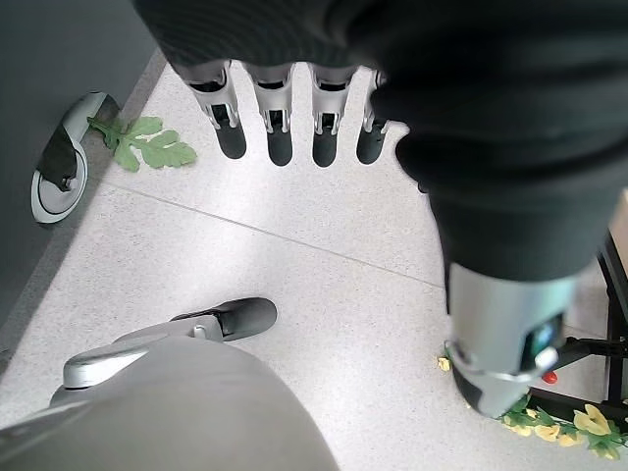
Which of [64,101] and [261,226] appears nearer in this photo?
[64,101]

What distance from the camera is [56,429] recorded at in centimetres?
11.6

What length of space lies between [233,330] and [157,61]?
0.678 metres

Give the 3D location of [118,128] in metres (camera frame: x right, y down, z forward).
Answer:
(-0.439, -0.272, 0.670)

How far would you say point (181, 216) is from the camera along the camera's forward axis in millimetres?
626

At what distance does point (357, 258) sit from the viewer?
2.210 ft

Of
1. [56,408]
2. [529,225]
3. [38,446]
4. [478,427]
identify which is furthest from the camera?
[478,427]

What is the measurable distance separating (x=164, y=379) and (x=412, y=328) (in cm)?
56.2

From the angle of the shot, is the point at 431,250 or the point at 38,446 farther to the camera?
the point at 431,250

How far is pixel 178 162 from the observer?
26.28 inches

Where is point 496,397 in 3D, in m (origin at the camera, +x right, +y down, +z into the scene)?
(0.050, 0.041, 0.088)

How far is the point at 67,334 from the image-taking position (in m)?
0.518

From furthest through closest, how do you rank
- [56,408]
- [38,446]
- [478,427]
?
1. [478,427]
2. [56,408]
3. [38,446]

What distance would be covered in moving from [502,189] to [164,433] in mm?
142

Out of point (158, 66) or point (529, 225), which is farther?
point (158, 66)

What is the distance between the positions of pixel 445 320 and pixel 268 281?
38.8cm

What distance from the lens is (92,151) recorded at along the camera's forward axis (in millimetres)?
638

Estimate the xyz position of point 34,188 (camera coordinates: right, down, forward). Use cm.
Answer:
(-41.2, -9.3, 44.3)

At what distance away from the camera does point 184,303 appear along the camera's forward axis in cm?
57.1

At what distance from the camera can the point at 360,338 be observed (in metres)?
0.617

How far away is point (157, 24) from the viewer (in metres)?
0.070

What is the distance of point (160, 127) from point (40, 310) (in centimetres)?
43.1

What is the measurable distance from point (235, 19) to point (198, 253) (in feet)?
1.937
